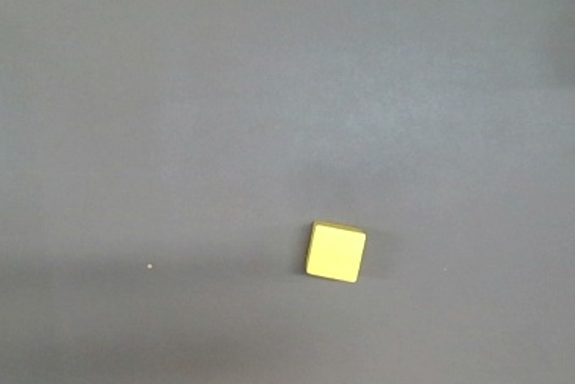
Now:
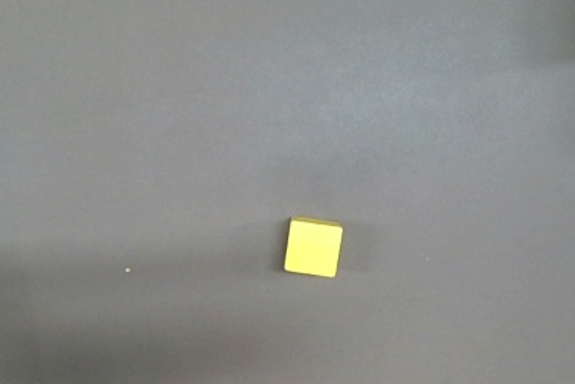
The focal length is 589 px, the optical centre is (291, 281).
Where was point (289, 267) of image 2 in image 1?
[311, 271]
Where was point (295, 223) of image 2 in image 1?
[319, 228]
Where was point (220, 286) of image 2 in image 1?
[241, 286]
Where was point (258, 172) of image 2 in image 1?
[284, 176]
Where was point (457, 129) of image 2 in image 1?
[481, 144]
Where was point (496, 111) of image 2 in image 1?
[520, 128]
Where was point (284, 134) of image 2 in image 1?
[311, 140]
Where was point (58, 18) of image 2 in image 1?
[95, 17]
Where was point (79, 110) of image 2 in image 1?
[111, 107]
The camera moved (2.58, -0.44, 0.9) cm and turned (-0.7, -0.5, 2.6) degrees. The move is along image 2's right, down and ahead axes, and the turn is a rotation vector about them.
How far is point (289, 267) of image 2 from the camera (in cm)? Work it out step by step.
Same point in image 1: (311, 271)
Lens distortion: small
With the camera's turn undone = (311, 271) rotated by (0.7, 0.5, -2.6) degrees = (316, 263)
Disparity in x = 316 - 289 = 27 px
Pixels from centre = 316 - 291 = 25 px
Depth = (focal length * move right - pixels from centre * move ahead) / disparity = (589 * 2.58 - 25 * 0.9) / 27 = (1519.62 - 22.5) / 27 = 1497.12 / 27 = 55.4 cm
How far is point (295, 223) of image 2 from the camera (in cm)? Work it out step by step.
Same point in image 1: (319, 228)
Lens distortion: small
With the camera's turn undone = (319, 228) rotated by (0.7, 0.5, -2.6) degrees = (322, 219)
Disparity in x = 322 - 295 = 27 px
Pixels from centre = 322 - 291 = 31 px
Depth = (focal length * move right - pixels from centre * move ahead) / disparity = (589 * 2.58 - 31 * 0.9) / 27 = (1519.62 - 27.9) / 27 = 1491.72 / 27 = 55.2 cm
